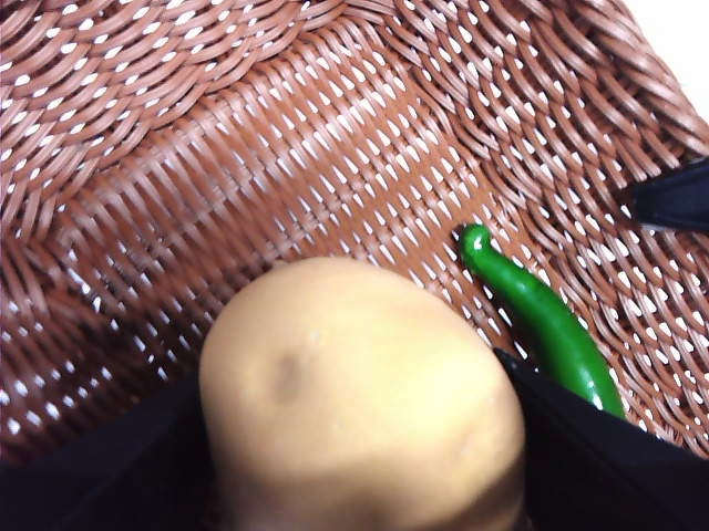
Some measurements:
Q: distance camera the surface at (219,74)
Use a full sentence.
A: The depth of the surface at (219,74) is 6.8in.
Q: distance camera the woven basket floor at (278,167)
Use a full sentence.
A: The depth of the woven basket floor at (278,167) is 6.9in.
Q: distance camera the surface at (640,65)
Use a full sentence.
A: The depth of the surface at (640,65) is 6.3in.
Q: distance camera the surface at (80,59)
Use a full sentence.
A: The depth of the surface at (80,59) is 6.1in.
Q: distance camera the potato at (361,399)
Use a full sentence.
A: The depth of the potato at (361,399) is 3.2in.
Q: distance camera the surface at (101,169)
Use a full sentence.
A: The depth of the surface at (101,169) is 6.8in.
